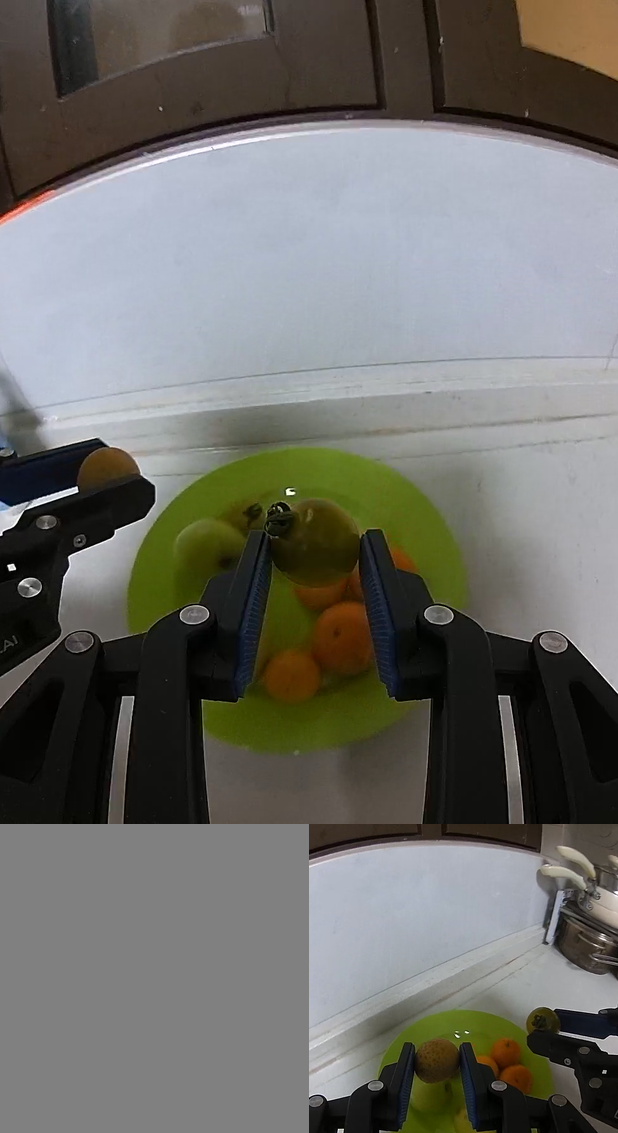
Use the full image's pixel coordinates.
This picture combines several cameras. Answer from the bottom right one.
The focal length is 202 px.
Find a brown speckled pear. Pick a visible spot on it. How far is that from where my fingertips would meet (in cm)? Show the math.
Where the fingertips would meet: pixel (436, 1050), depth: about 13.1 cm
Brown speckled pear: pixel (436, 1060), depth: about 10.8 cm
Ahead = object depth - fingertip depth = 10.8 - 13.1 = -2.3 cm
Right of the fingertips: about 0.0 cm
Down from the fingertips: about 0.0 cm
Distance = sqrt(ahead^2 + right^2 + down^2) = sqrt((-2.3)^2 + 0.0^2 + 0.0^2) = 2.3 cm
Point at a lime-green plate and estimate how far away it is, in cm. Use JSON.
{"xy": [541, 1072], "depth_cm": 22.8}
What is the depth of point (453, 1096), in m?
0.223
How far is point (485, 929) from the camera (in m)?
0.348
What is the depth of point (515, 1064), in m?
0.235
